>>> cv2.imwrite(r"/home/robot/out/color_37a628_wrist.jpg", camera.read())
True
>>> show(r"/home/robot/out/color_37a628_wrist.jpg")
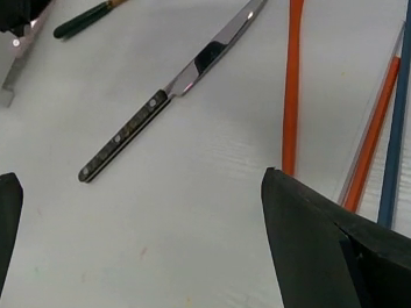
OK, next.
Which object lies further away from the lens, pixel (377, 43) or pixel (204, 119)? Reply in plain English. Of pixel (377, 43) and pixel (204, 119), the camera is farther from pixel (204, 119).
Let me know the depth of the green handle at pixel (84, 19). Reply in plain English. Measured from the camera, the green handle at pixel (84, 19) is 45.2 cm away.
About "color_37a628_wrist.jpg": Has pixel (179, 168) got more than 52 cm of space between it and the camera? No.
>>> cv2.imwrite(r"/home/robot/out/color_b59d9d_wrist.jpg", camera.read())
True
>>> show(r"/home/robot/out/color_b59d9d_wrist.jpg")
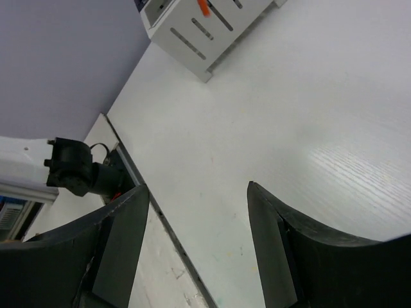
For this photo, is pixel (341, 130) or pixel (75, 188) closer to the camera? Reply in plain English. Out of pixel (341, 130) and pixel (75, 188), closest to the camera is pixel (341, 130).
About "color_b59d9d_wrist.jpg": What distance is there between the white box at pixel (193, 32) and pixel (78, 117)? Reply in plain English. Measured point to point, the white box at pixel (193, 32) and pixel (78, 117) are 49.0 cm apart.
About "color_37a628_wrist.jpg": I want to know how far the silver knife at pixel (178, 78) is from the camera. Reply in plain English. The camera's distance to the silver knife at pixel (178, 78) comes out to 35.8 cm.
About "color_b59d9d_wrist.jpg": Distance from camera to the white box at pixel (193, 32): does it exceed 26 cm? Yes.
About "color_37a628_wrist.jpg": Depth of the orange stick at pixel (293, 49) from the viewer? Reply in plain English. The orange stick at pixel (293, 49) appears at a camera distance of 30.1 cm.
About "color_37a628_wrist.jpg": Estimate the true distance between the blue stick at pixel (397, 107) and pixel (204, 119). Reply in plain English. The direct distance between the blue stick at pixel (397, 107) and pixel (204, 119) works out to 13.3 cm.
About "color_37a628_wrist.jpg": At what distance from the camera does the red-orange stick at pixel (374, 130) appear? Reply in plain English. The red-orange stick at pixel (374, 130) has a depth from the camera of 26.1 cm.
